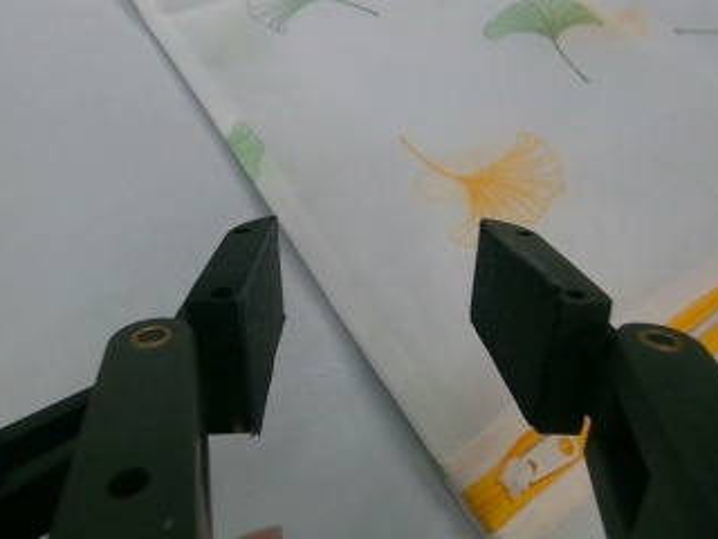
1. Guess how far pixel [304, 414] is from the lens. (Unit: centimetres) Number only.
14.8
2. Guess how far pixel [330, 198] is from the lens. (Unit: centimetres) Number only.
18.5
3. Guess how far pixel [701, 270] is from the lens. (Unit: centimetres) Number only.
17.9
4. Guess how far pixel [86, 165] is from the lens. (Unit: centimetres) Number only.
18.5
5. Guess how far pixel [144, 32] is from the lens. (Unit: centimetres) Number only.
22.2
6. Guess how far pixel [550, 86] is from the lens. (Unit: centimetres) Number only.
22.0
